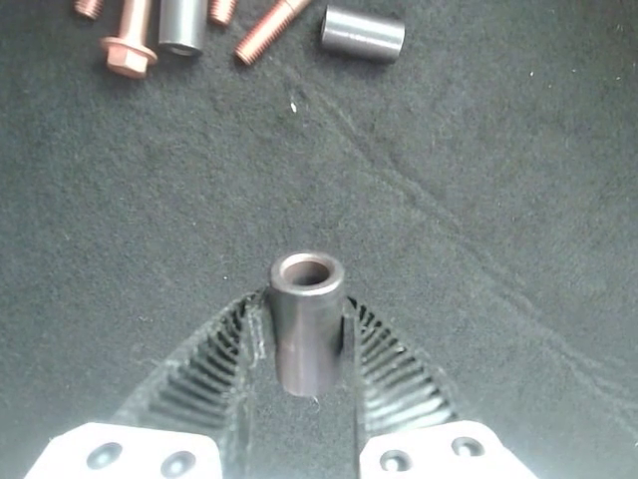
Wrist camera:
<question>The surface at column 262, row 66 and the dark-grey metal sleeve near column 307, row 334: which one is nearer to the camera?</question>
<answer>The dark-grey metal sleeve near column 307, row 334 is closer.</answer>
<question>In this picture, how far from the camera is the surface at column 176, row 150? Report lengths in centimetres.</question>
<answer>Maybe 20.5 centimeters.</answer>
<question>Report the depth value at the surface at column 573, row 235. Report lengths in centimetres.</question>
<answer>Around 24.6 centimeters.</answer>
